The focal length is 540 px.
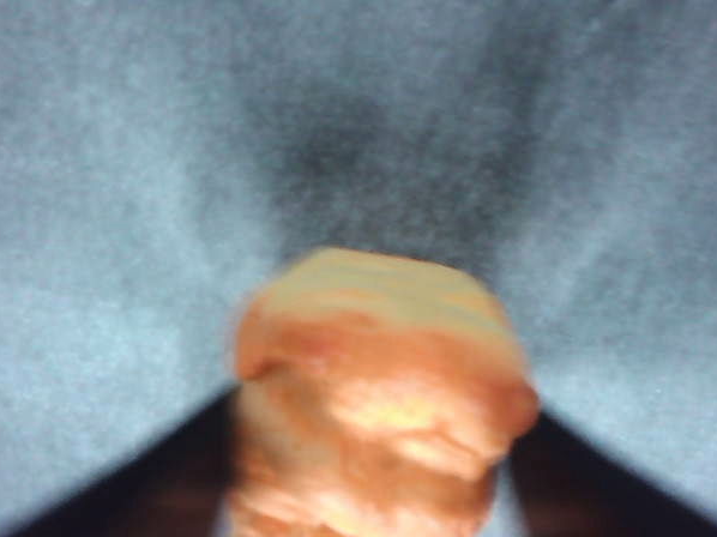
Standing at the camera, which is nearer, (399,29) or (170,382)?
(399,29)

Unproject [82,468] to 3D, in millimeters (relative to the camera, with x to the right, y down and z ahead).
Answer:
(-88, 63, 174)

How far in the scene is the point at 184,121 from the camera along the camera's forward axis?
11.7 centimetres

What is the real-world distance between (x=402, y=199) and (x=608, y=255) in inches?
1.87

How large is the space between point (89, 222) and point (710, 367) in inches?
6.05

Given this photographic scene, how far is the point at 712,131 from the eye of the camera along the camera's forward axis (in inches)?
4.13

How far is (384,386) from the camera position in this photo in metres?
0.094

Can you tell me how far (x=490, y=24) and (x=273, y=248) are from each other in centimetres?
6.7

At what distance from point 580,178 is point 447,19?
42 mm

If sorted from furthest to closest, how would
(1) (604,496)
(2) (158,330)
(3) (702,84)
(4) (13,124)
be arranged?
(2) (158,330) > (4) (13,124) > (3) (702,84) > (1) (604,496)

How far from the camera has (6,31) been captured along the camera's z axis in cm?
11.3

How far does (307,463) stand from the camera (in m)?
0.097

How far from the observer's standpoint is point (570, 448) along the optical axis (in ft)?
0.288

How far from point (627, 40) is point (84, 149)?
11.5cm

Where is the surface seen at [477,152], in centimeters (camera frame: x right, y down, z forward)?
(2.5, -2.4, 11.3)

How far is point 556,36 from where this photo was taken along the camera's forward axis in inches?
3.98

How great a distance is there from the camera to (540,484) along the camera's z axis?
3.43 inches

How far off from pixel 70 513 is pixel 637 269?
11.6cm

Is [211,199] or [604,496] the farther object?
[211,199]

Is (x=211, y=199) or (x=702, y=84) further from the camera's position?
(x=211, y=199)

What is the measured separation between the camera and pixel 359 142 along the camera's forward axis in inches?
4.52

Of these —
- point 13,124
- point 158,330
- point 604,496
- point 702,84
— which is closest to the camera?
point 604,496

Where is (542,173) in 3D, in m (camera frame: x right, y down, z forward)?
(0.039, -0.020, 0.113)
